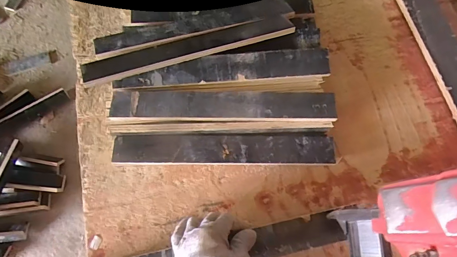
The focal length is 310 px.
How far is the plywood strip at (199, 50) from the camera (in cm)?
53.0
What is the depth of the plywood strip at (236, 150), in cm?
52.2
